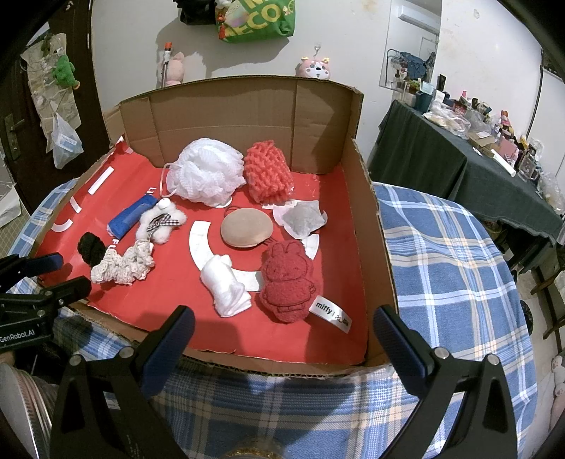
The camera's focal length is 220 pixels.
[request] Find the red plush rabbit and give the pixel.
[reply] (288, 282)
[request] How much distance separates the camera from point (382, 237)? A rough figure will do.
[reply] 0.13 m
